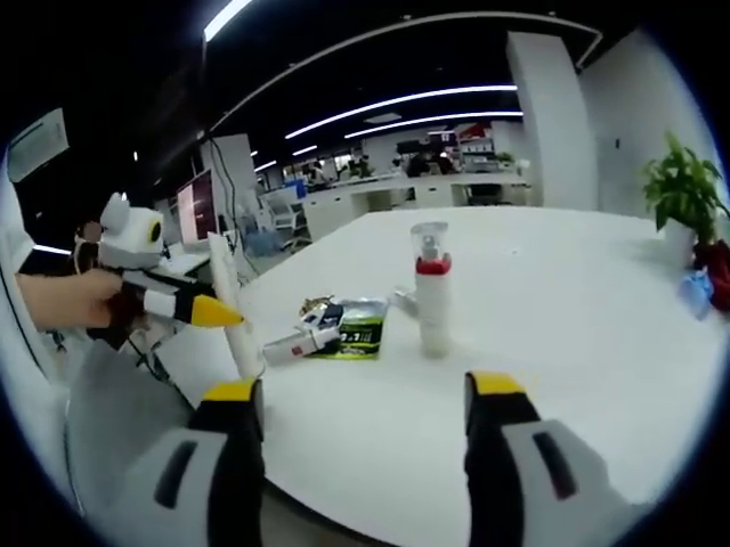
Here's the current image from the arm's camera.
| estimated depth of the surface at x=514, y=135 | 413.1 cm |
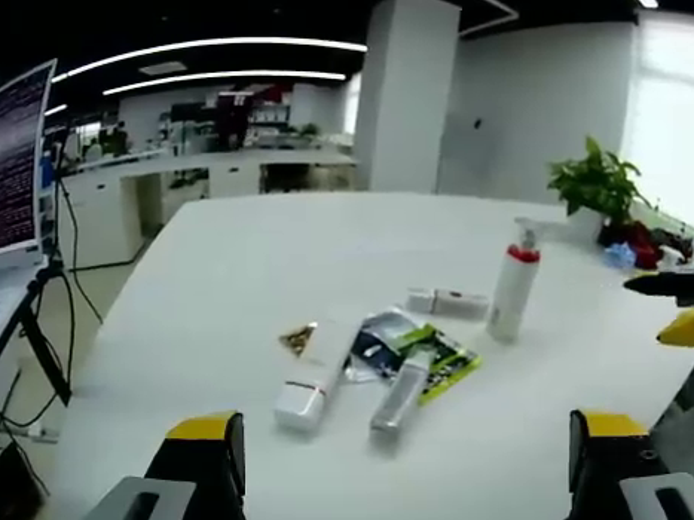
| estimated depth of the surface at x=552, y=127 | 214.8 cm |
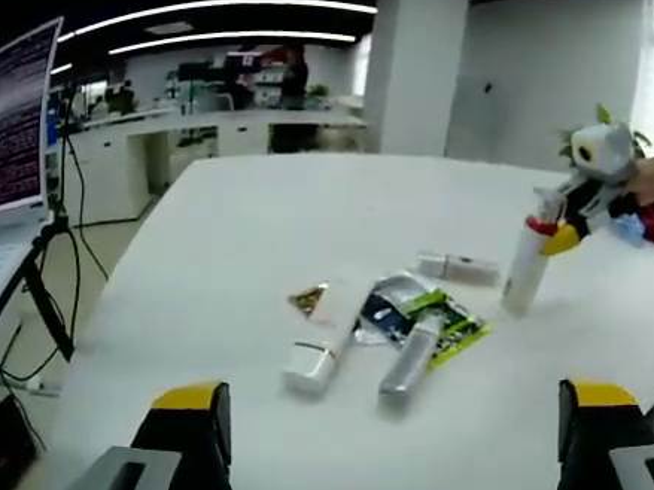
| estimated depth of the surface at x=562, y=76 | 185.5 cm |
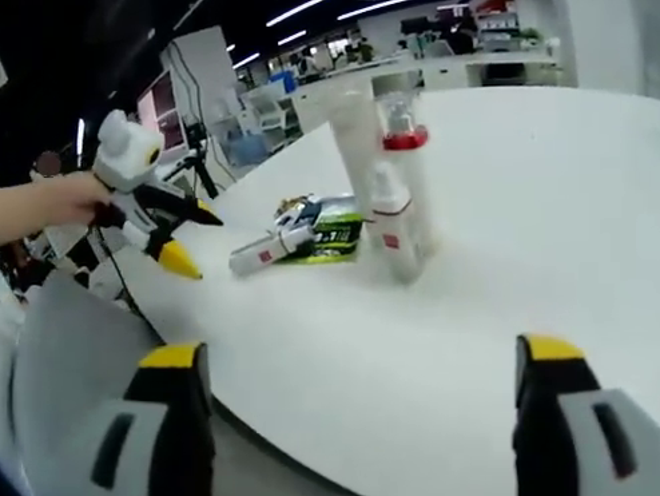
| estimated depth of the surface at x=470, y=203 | 32.2 cm |
